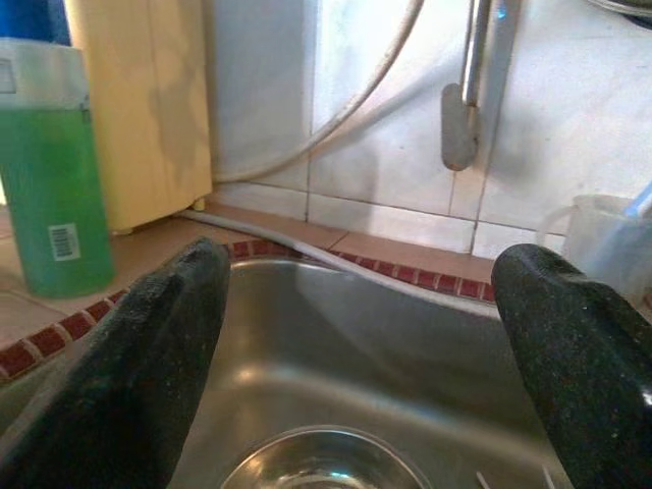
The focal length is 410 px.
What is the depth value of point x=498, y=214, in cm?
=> That's 41.0 cm.
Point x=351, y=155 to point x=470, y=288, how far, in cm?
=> roughly 18.7 cm
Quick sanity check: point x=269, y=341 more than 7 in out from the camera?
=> Yep
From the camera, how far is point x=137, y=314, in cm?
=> The depth is 6.6 cm.
